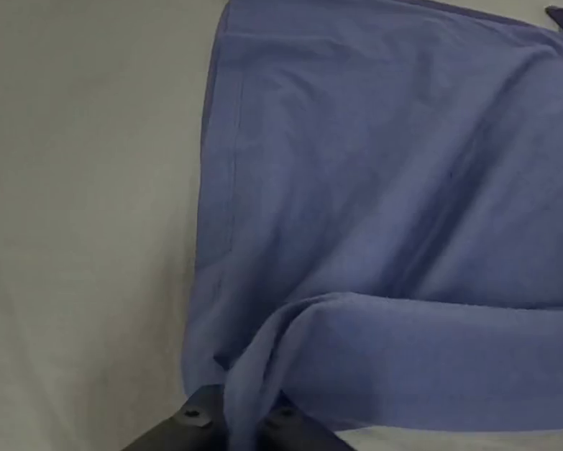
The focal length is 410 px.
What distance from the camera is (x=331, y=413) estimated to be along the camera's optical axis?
14.1 centimetres

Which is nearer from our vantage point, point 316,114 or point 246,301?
point 246,301

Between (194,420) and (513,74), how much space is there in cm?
37.2

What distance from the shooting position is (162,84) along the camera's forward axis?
271 millimetres

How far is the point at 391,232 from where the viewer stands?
202mm

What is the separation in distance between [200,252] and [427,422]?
12.8 cm

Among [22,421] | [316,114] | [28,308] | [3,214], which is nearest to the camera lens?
[22,421]

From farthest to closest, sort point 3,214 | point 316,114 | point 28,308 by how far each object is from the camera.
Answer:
1. point 316,114
2. point 3,214
3. point 28,308

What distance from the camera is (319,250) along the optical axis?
200mm

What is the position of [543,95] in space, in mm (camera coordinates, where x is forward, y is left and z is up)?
(307, -236, 112)

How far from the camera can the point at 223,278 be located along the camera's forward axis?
7.13 inches

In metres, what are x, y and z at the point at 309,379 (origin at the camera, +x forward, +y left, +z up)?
(0.138, -0.011, -0.054)

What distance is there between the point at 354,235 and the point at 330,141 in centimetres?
7.3

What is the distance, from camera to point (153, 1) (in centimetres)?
34.7

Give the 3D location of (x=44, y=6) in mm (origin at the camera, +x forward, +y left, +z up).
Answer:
(339, 244, 232)

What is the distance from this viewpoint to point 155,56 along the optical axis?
291 millimetres

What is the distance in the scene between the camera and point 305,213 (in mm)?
213

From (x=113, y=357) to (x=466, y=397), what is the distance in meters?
0.15

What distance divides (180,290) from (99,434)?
76 mm

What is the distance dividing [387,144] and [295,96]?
0.07 meters

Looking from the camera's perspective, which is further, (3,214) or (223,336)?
(3,214)

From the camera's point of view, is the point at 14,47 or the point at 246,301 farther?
the point at 14,47

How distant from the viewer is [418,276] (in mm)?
193
